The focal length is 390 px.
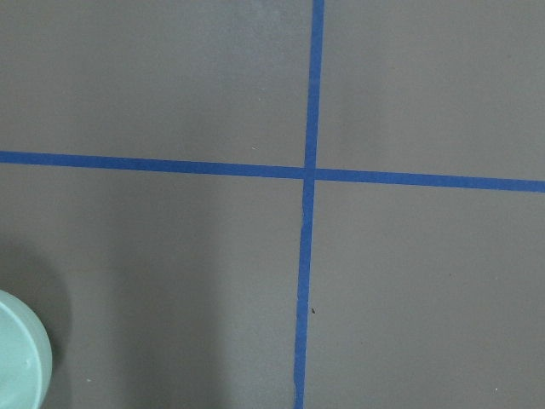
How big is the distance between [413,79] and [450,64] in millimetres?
37

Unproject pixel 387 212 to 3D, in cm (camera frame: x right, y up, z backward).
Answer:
(10.3, -0.9, -35.5)

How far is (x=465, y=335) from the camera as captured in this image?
361mm

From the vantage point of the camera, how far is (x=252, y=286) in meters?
0.35

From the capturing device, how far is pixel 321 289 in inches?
13.93

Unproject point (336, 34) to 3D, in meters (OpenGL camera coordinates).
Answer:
(0.057, 0.150, -0.348)

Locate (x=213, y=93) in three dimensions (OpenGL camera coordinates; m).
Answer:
(-0.052, 0.096, -0.345)

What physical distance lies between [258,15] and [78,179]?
0.696 ft

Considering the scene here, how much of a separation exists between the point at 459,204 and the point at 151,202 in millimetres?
277

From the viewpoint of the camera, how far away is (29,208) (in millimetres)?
340

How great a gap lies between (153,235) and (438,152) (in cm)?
26.5

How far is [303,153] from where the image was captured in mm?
350

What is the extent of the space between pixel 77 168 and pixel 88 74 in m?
0.08

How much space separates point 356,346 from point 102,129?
0.30 meters

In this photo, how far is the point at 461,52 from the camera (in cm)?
35.4

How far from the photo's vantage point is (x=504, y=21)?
355 millimetres

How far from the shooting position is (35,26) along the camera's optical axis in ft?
1.10

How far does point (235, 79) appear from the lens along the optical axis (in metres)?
0.34
